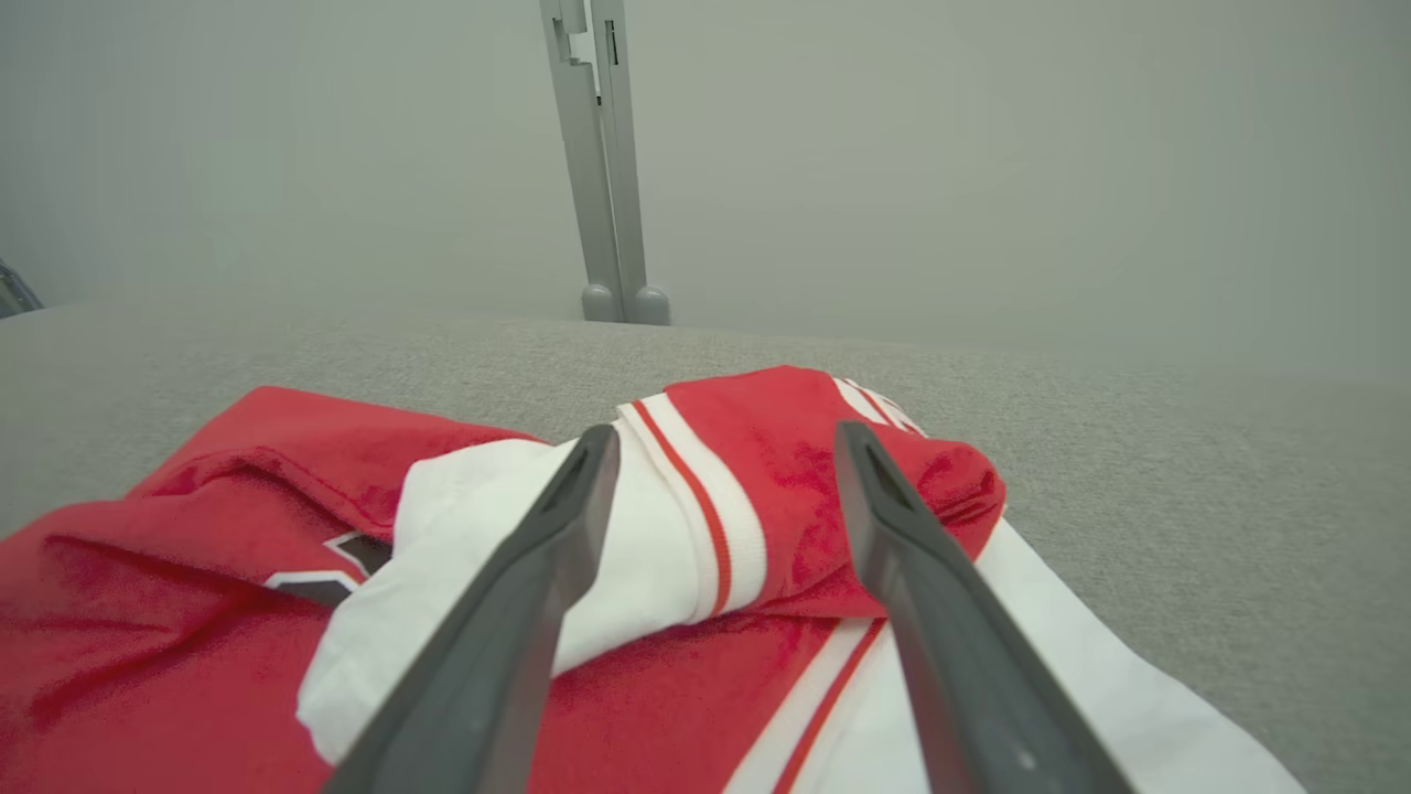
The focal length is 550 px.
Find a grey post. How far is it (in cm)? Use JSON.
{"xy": [600, 165], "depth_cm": 56.2}
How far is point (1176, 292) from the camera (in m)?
0.54
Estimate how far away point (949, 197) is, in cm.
52.5
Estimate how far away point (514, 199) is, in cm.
60.0
